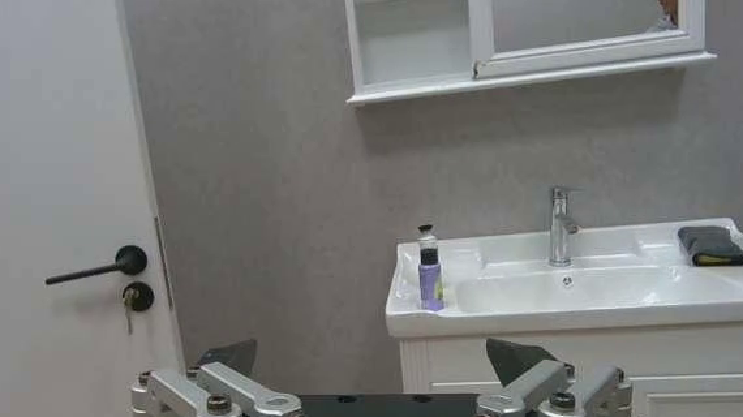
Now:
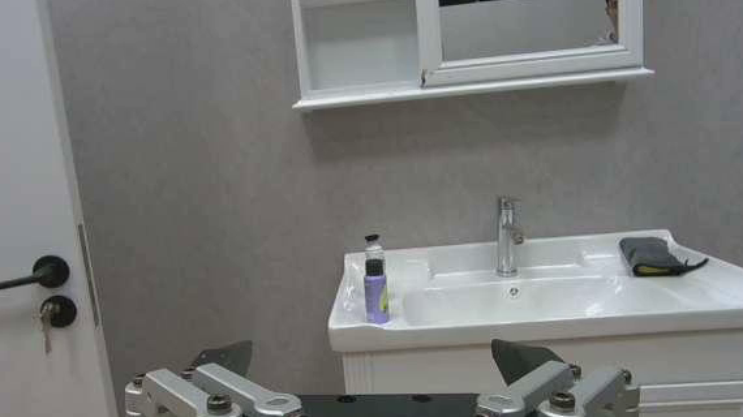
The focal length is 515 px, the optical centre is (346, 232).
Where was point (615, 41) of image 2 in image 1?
[675, 25]
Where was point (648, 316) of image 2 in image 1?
[708, 304]
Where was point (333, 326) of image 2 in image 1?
[389, 313]
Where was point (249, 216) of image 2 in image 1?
[305, 208]
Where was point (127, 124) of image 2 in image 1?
[189, 121]
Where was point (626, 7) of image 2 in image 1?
out of view
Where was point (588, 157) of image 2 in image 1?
[645, 144]
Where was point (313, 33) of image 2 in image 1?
[366, 28]
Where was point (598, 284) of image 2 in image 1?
[656, 274]
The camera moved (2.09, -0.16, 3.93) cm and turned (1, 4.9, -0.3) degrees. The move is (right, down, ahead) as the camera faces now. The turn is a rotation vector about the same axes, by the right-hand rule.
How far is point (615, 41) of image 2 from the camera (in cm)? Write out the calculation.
Match in image 1: (675, 25)
Lens distortion: small
With the camera's turn undone = (675, 25) rotated by (-1, -4.9, 0.3) degrees = (615, 47)
Parallax in y = 47 - 41 = 6 px, too small to triangulate
Depth by eye ~ 111.0 cm
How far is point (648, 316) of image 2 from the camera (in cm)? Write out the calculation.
Match in image 1: (708, 304)
Lens distortion: small
With the camera's turn undone = (708, 304) rotated by (-1, -4.9, 0.3) degrees = (646, 311)
Parallax in y = 311 - 316 = -5 px, too small to triangulate
Depth by eye ~ 82.4 cm
